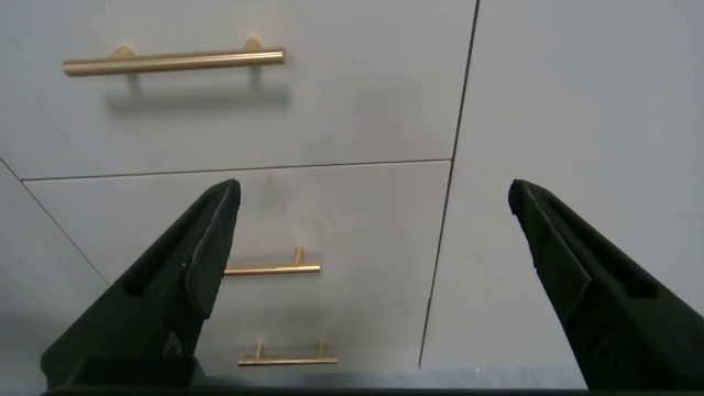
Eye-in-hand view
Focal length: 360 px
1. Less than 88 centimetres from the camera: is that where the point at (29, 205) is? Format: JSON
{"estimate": true}
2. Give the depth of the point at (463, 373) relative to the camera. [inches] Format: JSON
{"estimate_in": 27.9}
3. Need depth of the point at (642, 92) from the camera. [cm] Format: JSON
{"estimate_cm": 31.8}
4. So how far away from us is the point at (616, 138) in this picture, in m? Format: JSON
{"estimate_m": 0.352}
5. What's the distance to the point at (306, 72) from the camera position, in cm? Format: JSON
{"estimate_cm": 28.6}
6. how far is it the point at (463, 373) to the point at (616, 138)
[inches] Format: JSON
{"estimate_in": 21.5}
